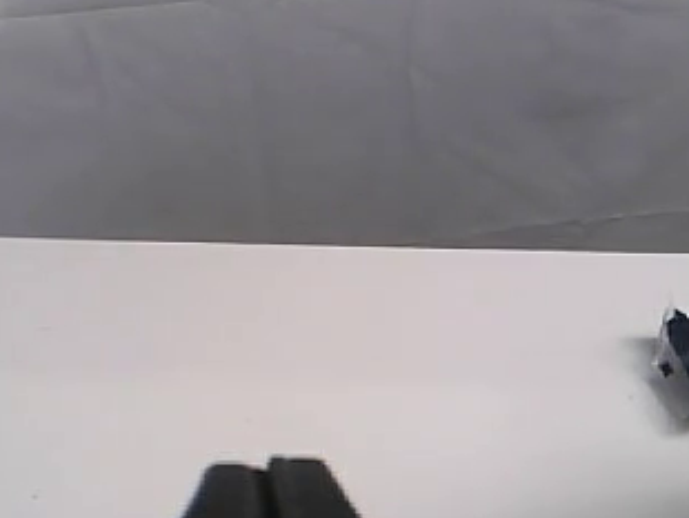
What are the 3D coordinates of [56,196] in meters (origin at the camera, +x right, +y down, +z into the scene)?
(-0.249, -0.054, 0.933)

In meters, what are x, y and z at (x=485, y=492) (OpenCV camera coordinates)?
(0.058, 0.097, 0.456)

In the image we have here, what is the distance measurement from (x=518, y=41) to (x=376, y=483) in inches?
21.23

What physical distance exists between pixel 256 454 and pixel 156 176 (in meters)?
0.490

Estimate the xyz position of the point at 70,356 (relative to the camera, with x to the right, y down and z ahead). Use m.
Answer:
(-0.142, 0.051, 0.556)

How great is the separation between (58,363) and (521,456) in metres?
0.236

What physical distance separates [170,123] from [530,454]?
1.719 feet

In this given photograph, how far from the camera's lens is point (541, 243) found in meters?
0.990

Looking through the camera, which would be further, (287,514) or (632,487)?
(632,487)

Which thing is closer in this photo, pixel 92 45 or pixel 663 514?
pixel 663 514

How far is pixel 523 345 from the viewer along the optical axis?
571mm

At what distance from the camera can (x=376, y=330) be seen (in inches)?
23.01

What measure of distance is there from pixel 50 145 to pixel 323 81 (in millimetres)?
236

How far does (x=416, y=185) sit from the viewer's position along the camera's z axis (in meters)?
0.950

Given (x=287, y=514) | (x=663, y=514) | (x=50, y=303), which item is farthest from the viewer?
(x=50, y=303)

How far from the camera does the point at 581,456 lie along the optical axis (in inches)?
18.94

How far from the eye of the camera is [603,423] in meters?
0.505

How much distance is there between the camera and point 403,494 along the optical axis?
454 mm

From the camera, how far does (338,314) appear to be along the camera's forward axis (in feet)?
1.973

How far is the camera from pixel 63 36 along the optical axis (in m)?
0.879

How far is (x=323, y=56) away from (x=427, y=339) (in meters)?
0.389

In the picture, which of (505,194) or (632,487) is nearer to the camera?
(632,487)

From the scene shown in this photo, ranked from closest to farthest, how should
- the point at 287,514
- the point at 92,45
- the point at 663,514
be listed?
the point at 287,514 → the point at 663,514 → the point at 92,45
